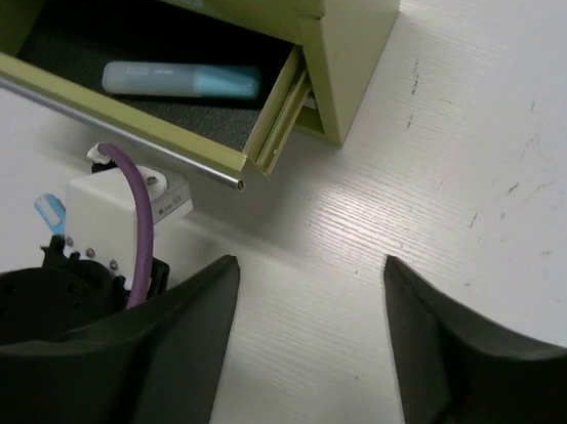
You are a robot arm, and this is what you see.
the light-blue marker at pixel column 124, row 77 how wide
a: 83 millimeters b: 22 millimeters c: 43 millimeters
b
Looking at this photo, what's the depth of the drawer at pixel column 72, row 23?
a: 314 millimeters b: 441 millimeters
a
